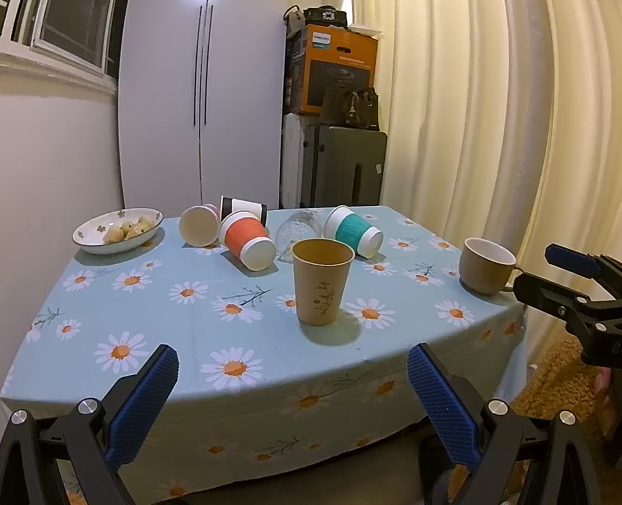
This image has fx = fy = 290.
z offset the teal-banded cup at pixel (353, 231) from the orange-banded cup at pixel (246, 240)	7cm
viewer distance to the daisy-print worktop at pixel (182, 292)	37cm
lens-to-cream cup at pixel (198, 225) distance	49cm
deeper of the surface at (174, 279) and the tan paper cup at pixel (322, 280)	the surface at (174, 279)
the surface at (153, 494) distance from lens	26cm
